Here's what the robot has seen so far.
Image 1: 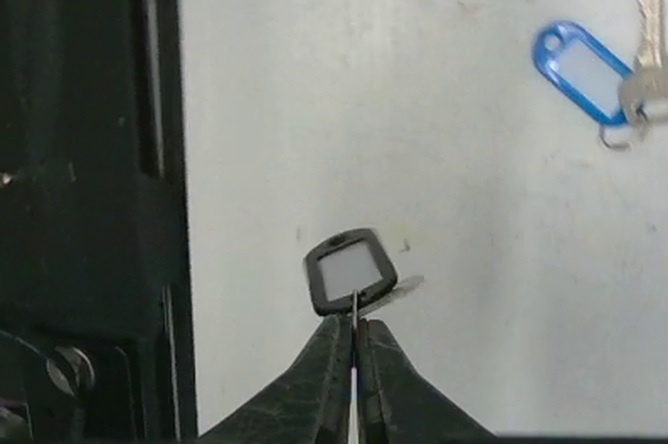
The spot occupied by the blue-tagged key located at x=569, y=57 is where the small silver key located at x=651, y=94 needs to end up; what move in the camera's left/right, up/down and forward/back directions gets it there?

0.03 metres to the left, 0.02 metres up, 0.00 metres forward

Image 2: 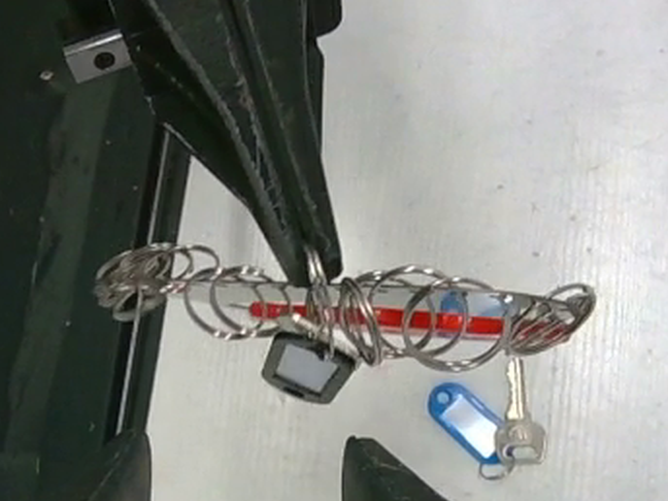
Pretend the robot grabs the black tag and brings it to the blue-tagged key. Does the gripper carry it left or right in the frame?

right

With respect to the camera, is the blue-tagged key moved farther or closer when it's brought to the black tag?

closer

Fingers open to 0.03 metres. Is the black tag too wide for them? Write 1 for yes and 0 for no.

0

